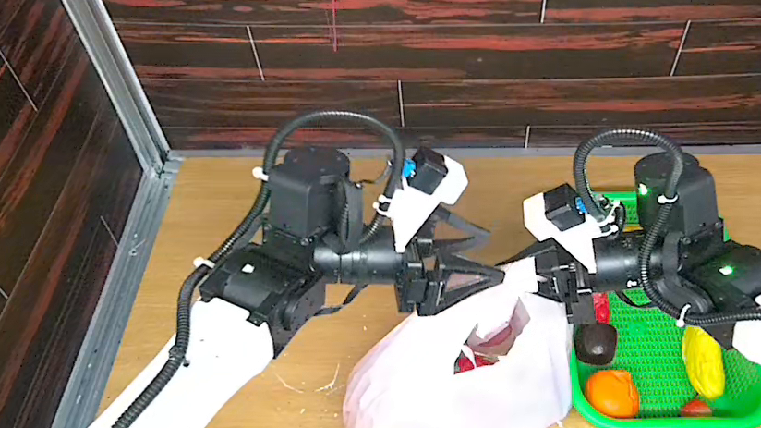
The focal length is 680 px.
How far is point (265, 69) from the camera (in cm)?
110.1
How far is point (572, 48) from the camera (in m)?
1.08
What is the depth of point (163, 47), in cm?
108.0
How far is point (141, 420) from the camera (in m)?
0.45
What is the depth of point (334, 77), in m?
1.11
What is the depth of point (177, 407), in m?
0.47
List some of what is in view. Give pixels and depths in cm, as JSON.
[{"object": "dark purple fruit", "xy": [595, 344], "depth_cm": 92.5}, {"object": "orange fake fruit", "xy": [613, 393], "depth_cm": 86.7}, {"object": "small yellow banana", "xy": [706, 374], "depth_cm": 89.7}, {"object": "green plastic basket", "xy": [663, 374], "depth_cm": 94.0}]
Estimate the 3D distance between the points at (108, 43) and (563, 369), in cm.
84.0
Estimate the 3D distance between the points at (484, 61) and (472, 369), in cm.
57.1
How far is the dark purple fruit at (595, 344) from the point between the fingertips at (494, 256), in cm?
32.5
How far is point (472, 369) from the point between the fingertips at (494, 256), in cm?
11.7
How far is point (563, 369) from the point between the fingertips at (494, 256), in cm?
17.1
